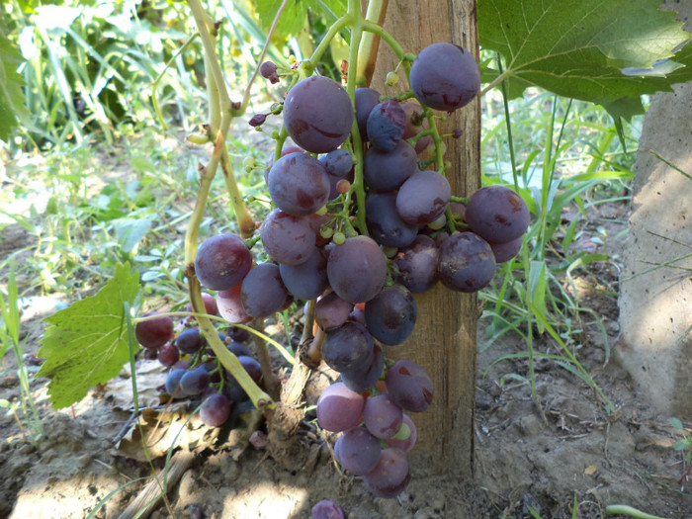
Edge to edge, how wide is the grape cluster near x=365, y=249 (millimeters)?

97

Edge to edge, how wide is the dark purple grape near x=318, y=114 (millimeters)?

22

Would you say the grape leaf near x=88, y=340 or the dark purple grape near x=318, y=114 is farther from the camera?

grape leaf

What is the Euclidean distance between the grape cluster near x=365, y=249 and the dark purple grape near x=318, y=114 (millimeters)?

43

